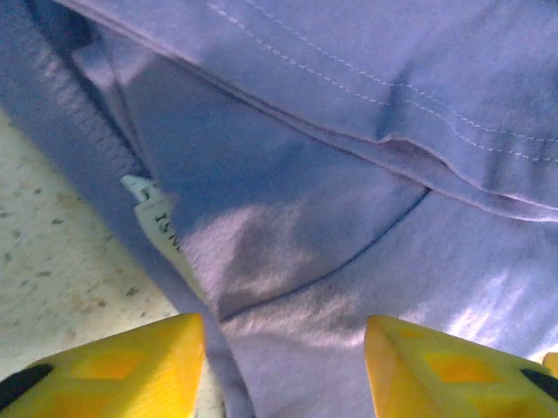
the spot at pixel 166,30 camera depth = 91 millimetres.
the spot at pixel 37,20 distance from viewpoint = 85 millimetres.
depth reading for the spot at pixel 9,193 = 88 millimetres.
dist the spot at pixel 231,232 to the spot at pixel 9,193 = 59 millimetres.
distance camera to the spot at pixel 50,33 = 87 millimetres.
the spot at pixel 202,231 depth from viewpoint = 100 millimetres.
